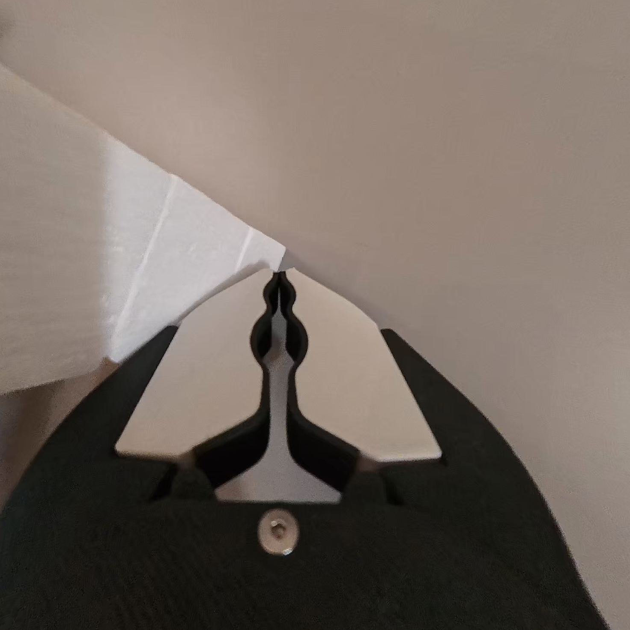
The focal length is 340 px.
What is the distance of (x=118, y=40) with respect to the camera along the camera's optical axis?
0.585 feet

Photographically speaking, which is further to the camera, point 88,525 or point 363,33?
point 363,33

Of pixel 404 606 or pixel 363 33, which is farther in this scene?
pixel 363 33

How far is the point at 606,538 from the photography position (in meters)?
0.152

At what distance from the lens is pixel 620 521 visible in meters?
0.151

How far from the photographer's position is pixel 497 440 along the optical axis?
74 millimetres

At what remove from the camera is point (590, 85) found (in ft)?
0.471

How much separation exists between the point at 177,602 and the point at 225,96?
0.652 feet

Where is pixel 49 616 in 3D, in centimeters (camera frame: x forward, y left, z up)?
(4.2, 3.3, -3.6)

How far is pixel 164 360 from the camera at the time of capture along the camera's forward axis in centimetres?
8.3

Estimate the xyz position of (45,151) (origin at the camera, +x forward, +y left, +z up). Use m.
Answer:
(0.057, 0.050, 0.030)

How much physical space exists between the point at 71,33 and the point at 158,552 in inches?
10.85

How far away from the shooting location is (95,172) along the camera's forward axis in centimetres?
6.7

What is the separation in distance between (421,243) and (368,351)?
0.085 metres

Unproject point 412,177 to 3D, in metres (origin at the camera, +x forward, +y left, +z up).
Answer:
(0.157, -0.043, 0.063)

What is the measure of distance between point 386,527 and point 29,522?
5.5 centimetres

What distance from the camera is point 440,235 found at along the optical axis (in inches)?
6.15

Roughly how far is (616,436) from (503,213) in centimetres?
9.6

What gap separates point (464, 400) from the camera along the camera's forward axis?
82 millimetres

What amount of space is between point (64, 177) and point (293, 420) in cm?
6.8
